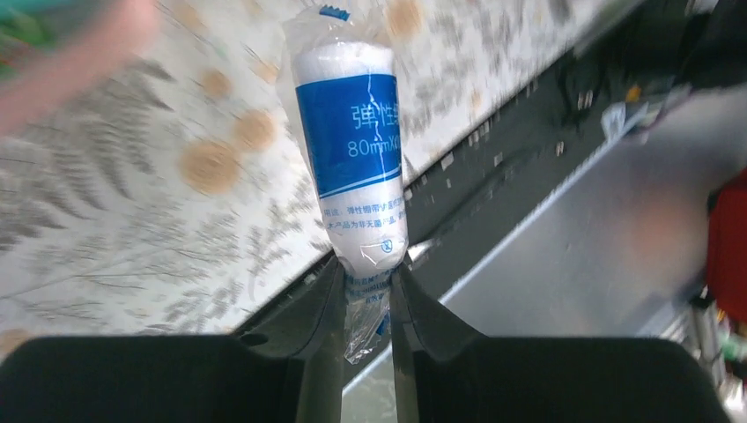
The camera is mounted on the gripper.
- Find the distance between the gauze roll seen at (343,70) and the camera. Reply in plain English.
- The gauze roll seen at (343,70) sits 0.109 m from the camera.
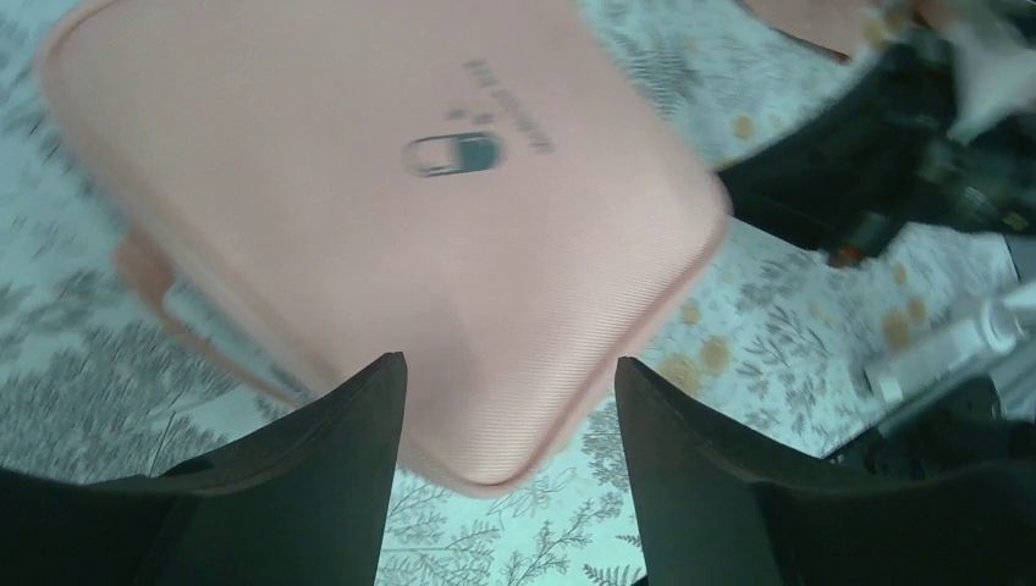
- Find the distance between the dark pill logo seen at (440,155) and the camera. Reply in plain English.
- The dark pill logo seen at (440,155) sits 0.218 m from the camera.
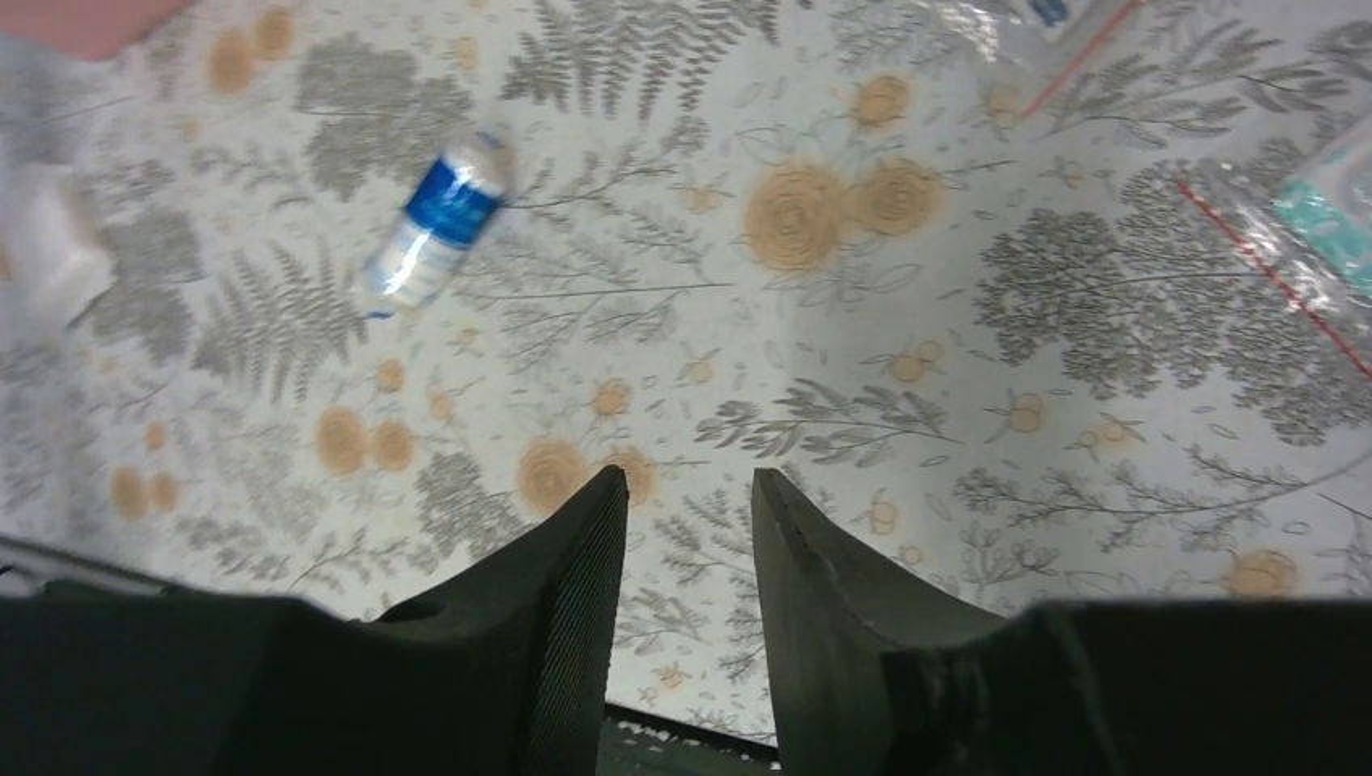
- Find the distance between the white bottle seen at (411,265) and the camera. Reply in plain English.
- The white bottle seen at (411,265) sits 0.340 m from the camera.
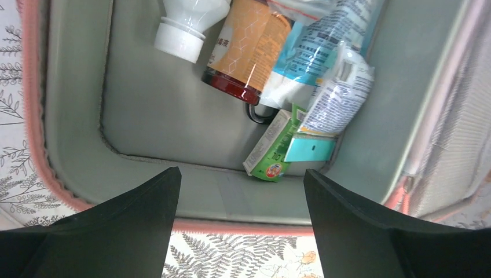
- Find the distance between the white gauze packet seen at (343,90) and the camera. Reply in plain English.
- The white gauze packet seen at (343,90) sits 0.188 m from the camera.
